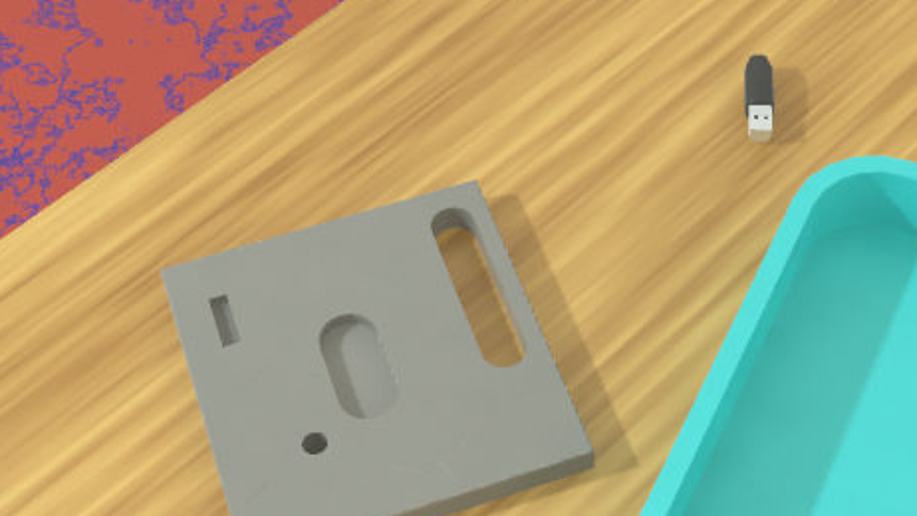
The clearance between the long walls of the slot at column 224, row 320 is 6 mm.
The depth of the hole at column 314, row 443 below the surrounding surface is 7 mm.
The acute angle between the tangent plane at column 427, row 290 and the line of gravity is 90°.
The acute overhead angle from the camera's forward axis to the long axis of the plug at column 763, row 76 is 9°.
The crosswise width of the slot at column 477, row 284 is 16 mm.
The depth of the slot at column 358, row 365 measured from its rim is 5 mm.
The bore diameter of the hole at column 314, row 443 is 8 mm.
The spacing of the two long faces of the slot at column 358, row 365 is 20 mm.
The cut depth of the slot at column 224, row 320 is 3 mm.
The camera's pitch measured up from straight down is 37°.
